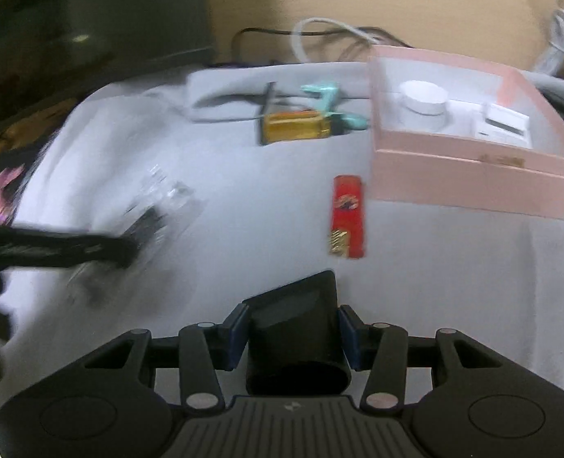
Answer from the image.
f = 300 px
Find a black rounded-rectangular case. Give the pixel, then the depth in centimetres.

x=294, y=331, 11.9 cm

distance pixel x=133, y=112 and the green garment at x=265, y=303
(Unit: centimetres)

There isn't a green garment in this view.

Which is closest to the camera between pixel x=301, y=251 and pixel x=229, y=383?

Pixel x=229, y=383.

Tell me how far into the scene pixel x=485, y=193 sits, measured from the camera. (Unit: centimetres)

About 20.5 cm.

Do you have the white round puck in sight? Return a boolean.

True

